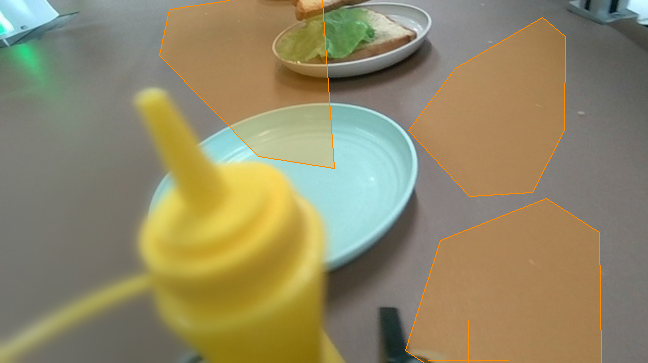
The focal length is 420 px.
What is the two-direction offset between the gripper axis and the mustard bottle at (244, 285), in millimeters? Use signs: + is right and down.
-12, -46

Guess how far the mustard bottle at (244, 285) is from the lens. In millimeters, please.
87

